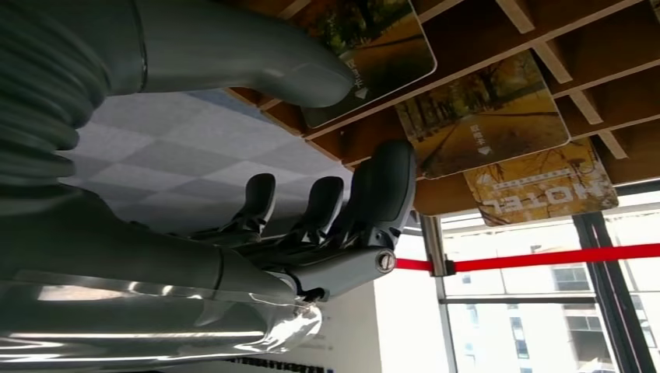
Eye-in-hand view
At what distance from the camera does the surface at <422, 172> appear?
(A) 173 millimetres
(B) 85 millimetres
(A) 173 millimetres
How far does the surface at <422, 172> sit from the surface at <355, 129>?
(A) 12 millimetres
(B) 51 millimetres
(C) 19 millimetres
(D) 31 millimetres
(B) 51 millimetres
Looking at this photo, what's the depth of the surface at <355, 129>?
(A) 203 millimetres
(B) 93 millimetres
(A) 203 millimetres
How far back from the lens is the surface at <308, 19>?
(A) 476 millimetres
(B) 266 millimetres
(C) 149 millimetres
(C) 149 millimetres
